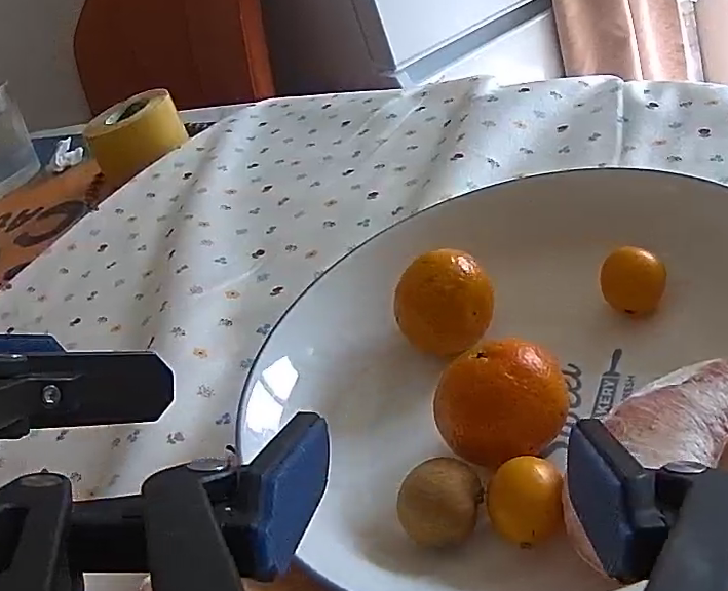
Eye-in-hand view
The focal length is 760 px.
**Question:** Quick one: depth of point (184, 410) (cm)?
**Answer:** 33.2cm

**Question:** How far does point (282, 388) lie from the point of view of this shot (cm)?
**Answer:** 27.9cm

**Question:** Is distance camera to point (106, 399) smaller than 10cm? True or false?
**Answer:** false

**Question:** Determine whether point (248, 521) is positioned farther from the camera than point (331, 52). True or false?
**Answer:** false

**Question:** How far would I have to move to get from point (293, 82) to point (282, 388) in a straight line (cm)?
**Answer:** 105.6cm

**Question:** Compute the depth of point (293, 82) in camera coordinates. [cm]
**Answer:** 125.6cm

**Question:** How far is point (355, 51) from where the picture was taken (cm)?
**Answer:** 108.4cm

